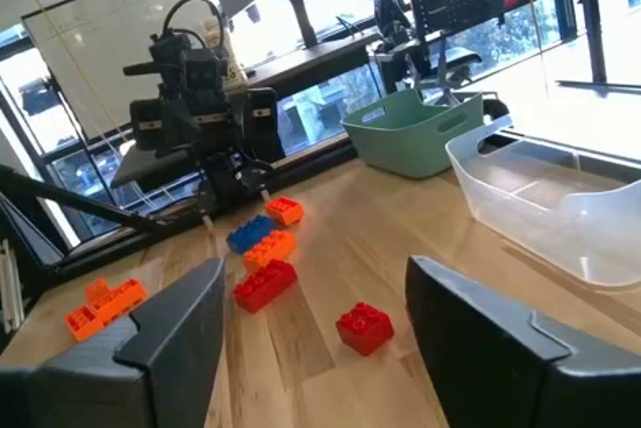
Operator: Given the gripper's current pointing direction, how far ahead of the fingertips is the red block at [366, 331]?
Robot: Around 18.6 cm forward.
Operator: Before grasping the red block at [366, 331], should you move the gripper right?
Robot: Yes
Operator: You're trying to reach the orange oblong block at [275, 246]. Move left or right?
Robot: Hmm, left.
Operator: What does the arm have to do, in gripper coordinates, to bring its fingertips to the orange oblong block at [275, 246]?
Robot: Move the gripper 1.6 cm left, 18.4 cm down and 38.4 cm forward.
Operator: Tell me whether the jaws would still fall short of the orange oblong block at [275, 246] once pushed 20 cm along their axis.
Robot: Yes
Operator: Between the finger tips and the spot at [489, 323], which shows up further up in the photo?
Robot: In the photo, the finger tips appear further up.
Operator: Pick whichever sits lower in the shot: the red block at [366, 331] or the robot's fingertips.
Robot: The red block at [366, 331] is lower in the shot.
